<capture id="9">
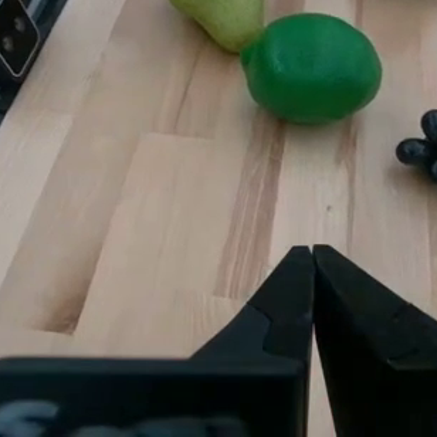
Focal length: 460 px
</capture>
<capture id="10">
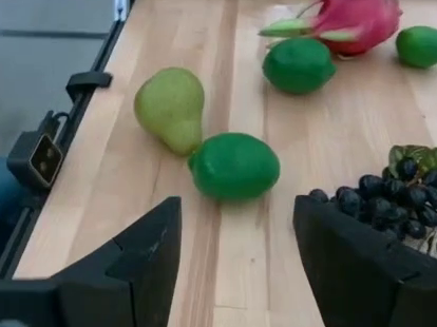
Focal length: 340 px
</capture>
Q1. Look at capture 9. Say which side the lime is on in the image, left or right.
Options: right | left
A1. right

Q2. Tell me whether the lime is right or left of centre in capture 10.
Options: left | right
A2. right

